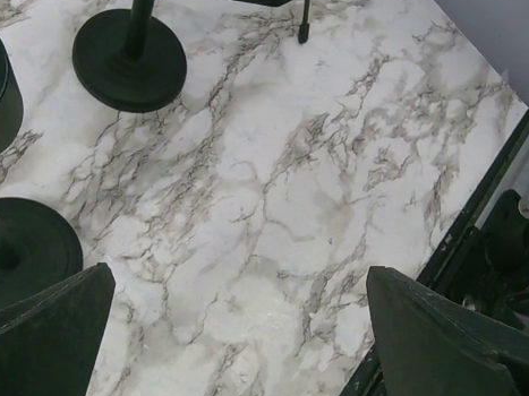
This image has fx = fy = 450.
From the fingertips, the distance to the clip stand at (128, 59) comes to 353 mm.
